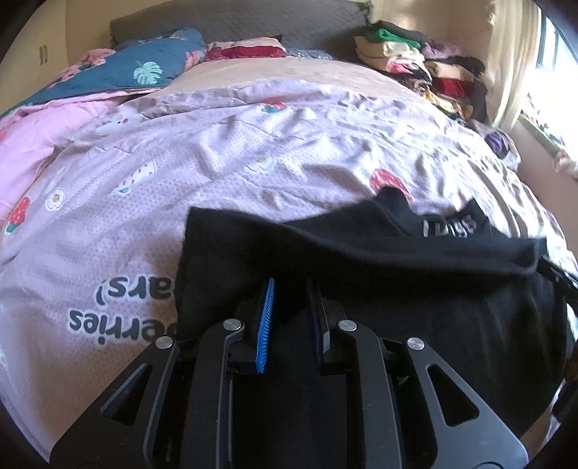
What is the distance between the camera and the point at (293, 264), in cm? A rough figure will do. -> Depth: 12cm.
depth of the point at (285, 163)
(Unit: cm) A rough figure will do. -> The point at (285, 163) sits about 23cm away.
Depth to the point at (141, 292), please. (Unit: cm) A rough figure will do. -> The point at (141, 292) sits about 13cm away.
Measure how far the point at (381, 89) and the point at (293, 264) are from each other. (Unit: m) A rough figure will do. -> Around 0.85m, point to point.
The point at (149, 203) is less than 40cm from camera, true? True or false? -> true
